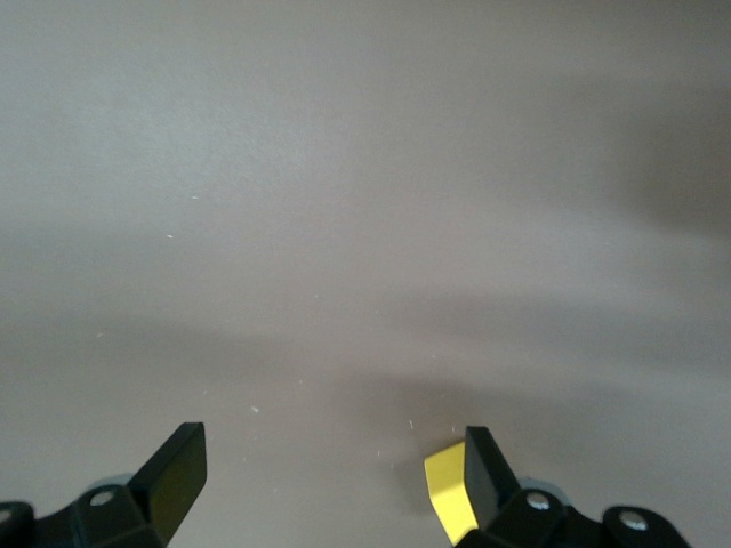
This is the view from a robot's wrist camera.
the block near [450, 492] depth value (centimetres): 29.3
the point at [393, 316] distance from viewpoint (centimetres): 32.5
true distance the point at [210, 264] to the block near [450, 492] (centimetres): 23.1
